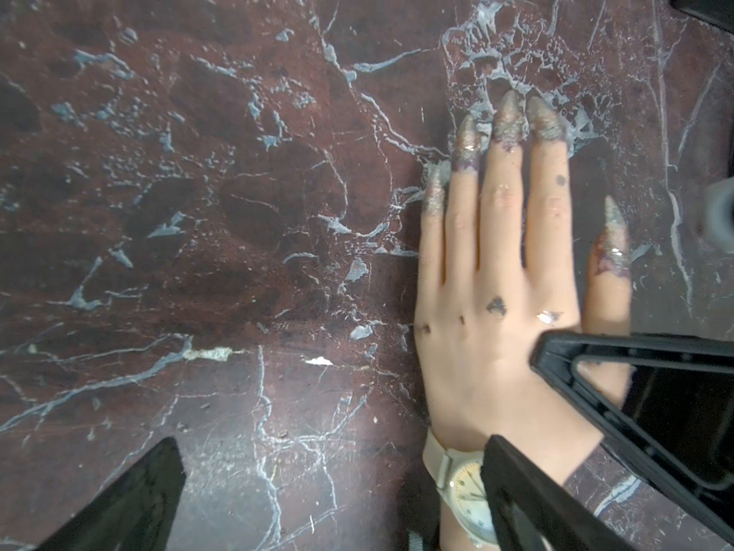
Aligning the TCP with the watch requires a shift to the right.
Viewed through the wrist-mounted camera, the watch is displaced vertically from the gripper's boresight by 54mm down.
